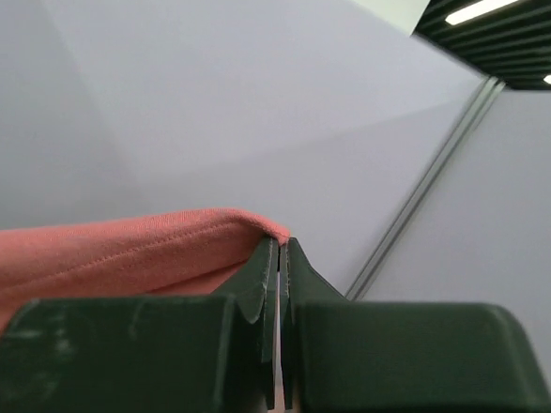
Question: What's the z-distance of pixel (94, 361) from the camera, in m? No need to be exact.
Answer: 0.03 meters.

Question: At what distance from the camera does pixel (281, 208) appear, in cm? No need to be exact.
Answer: 83 centimeters.

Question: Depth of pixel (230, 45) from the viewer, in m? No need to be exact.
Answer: 0.73 meters.

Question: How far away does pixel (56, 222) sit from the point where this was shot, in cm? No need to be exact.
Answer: 87 centimeters.

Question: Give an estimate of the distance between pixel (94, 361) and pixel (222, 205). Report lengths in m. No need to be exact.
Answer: 0.81 meters.

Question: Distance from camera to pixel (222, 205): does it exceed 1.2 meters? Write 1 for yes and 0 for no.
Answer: 0

